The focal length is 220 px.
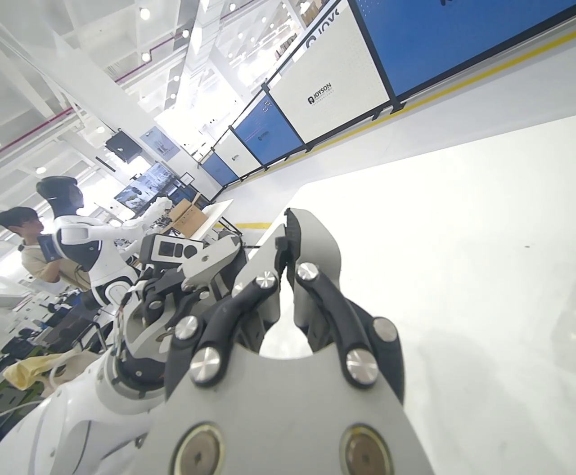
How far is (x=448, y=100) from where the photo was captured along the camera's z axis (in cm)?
162.0

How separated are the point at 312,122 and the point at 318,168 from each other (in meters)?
0.838

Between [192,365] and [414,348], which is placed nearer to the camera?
[192,365]

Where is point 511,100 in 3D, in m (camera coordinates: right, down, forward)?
(1.337, -0.774, 1.219)

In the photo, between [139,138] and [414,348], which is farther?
[139,138]

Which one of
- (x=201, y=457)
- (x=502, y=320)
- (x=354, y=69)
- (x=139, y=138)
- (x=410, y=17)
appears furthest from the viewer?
(x=139, y=138)

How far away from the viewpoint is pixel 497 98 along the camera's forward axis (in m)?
1.299

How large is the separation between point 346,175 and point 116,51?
6318 millimetres

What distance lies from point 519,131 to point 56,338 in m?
4.865

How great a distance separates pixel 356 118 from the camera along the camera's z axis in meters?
2.431

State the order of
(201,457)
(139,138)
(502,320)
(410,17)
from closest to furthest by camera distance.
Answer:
(201,457) < (502,320) < (410,17) < (139,138)

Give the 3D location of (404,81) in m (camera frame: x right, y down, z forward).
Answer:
(1.085, -1.402, 1.924)

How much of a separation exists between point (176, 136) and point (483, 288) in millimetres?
6185

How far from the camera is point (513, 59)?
4.677ft

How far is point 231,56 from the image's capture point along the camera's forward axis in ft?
15.159

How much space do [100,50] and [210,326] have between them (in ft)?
21.817

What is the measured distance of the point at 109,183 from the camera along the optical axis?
15.265 feet

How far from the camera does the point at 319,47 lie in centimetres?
205.9

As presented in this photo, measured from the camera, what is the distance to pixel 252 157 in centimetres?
401.5

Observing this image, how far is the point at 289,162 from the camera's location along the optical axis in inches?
129.24

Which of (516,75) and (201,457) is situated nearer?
(201,457)

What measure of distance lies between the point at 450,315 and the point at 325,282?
213 millimetres

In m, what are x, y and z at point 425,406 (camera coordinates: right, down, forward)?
(0.121, 0.160, 0.181)
